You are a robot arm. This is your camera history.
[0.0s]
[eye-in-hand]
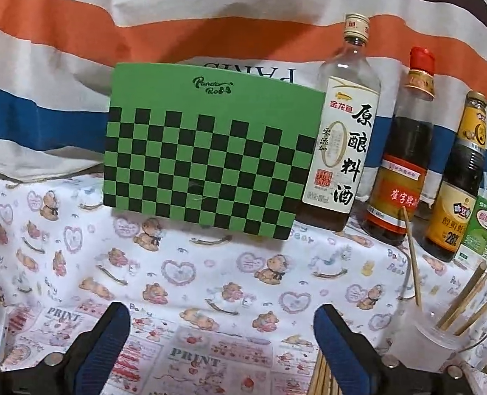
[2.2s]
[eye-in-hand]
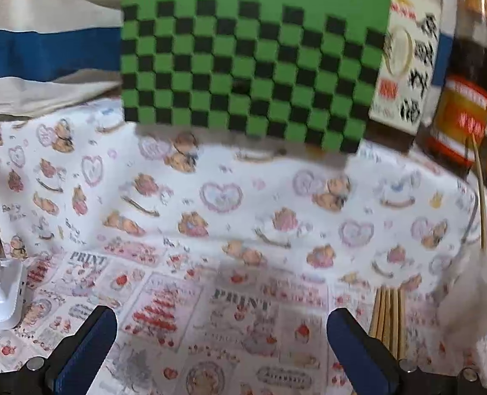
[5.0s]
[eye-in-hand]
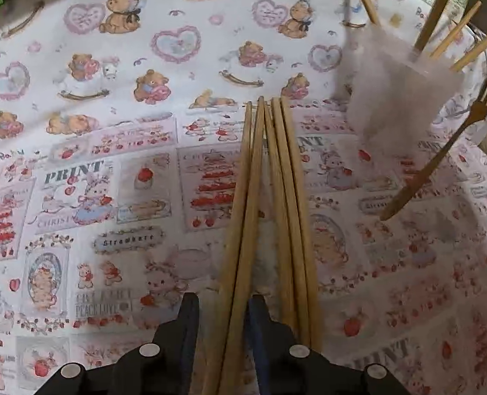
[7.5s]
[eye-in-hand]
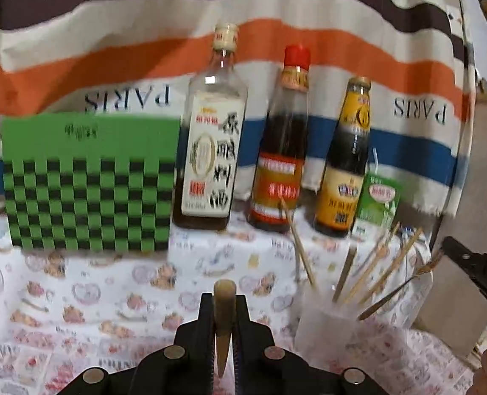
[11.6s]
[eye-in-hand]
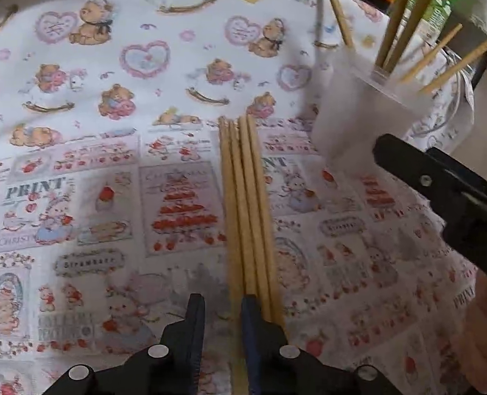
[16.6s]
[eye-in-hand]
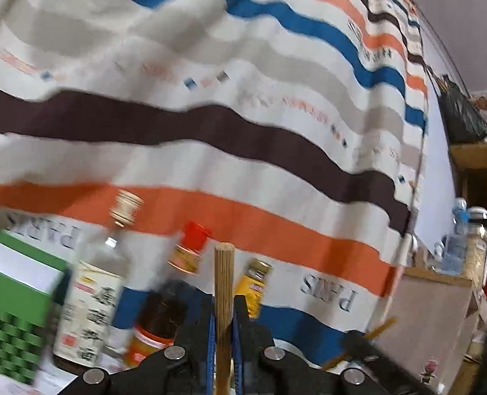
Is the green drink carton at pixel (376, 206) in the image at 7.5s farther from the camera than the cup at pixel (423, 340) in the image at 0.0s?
Yes
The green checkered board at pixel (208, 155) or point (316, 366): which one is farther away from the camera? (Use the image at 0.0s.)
point (316, 366)
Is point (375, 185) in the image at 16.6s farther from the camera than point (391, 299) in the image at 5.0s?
Yes
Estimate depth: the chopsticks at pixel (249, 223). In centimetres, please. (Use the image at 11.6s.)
16.3
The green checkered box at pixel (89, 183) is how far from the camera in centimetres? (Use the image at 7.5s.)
20.0
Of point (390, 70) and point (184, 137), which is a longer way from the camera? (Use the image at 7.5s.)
point (390, 70)
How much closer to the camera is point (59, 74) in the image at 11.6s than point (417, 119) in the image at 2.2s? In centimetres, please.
5.8
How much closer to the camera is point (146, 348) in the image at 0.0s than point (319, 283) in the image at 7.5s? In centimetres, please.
12.8
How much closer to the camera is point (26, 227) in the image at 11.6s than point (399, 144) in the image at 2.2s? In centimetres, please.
8.5
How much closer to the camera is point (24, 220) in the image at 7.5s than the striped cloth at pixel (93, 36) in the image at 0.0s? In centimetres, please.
3.3
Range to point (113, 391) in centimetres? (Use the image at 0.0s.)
16.0
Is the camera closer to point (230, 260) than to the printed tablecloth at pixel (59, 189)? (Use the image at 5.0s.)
Yes
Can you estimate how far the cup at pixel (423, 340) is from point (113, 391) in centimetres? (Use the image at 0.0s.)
31.9
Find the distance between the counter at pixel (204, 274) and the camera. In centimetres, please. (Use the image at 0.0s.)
25.5
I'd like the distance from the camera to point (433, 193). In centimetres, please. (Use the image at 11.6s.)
9.6
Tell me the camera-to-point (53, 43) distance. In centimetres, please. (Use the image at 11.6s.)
11.5
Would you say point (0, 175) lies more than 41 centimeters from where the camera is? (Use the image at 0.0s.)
No
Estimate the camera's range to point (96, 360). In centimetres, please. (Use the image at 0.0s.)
6.4
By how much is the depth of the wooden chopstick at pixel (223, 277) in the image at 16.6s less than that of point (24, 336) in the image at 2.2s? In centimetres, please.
4.6
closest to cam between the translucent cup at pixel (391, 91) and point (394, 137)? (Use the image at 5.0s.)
translucent cup at pixel (391, 91)
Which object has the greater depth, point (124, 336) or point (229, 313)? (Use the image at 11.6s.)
point (229, 313)
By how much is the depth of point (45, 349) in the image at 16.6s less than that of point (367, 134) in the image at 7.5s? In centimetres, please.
11.7
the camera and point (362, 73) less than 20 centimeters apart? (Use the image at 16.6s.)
No
